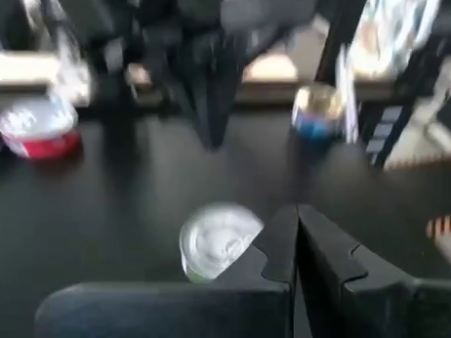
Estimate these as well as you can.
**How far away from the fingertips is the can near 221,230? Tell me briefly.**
Distance from the fingertips to the can near 221,230: 24.6 centimetres.

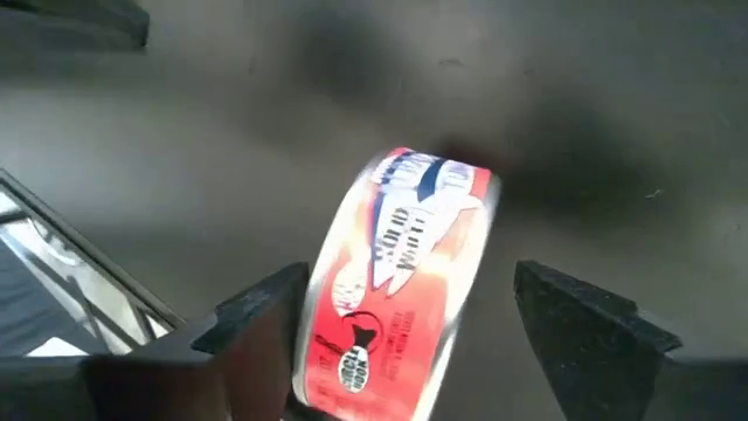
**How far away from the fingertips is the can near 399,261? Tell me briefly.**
Distance from the fingertips to the can near 399,261: 2.1 centimetres.

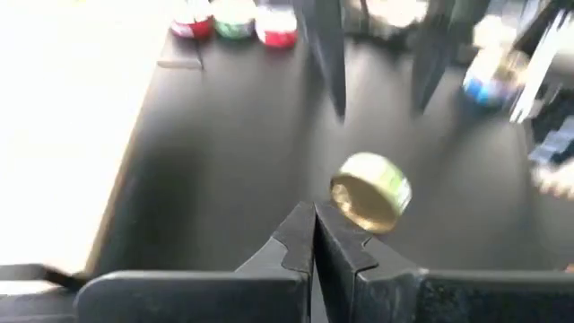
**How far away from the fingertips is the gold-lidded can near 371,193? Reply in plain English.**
Distance from the fingertips to the gold-lidded can near 371,193: 21.1 centimetres.

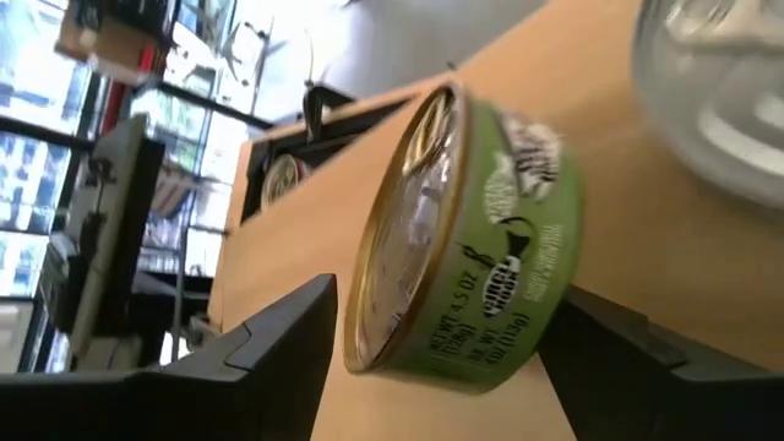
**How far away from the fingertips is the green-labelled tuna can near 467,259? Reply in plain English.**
Distance from the fingertips to the green-labelled tuna can near 467,259: 3.6 centimetres.

